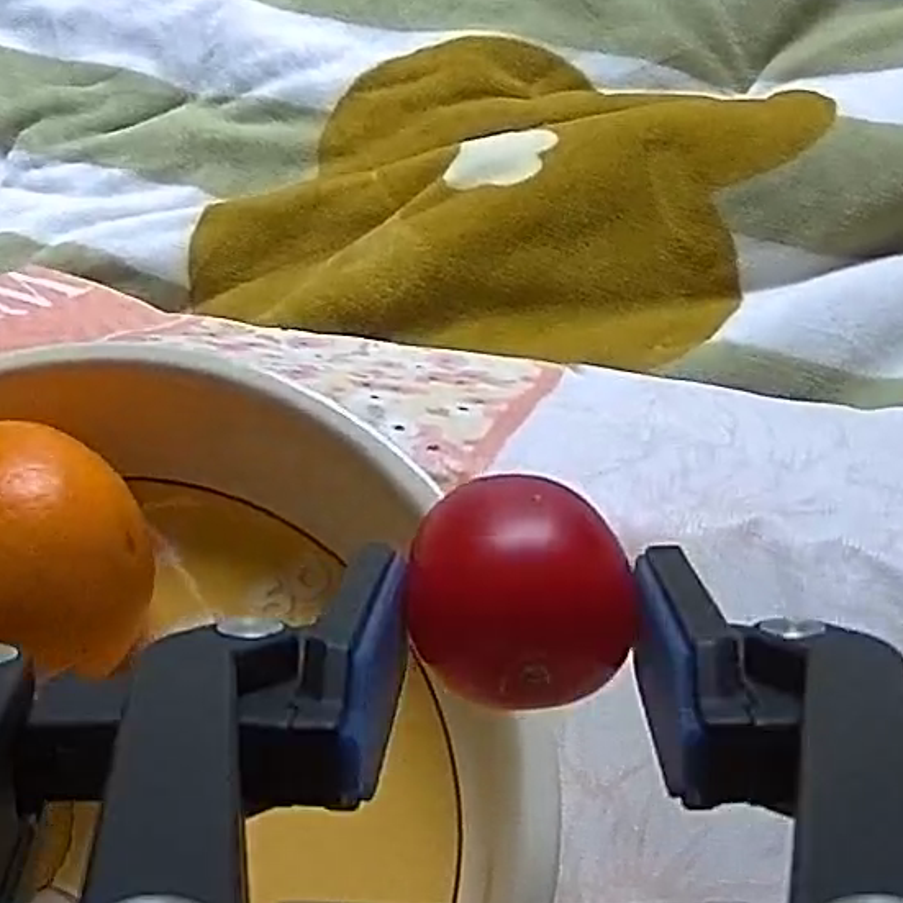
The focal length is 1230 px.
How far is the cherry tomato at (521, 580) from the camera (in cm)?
14.3
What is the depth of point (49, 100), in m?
0.673
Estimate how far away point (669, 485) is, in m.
0.263
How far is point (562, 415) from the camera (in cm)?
29.3
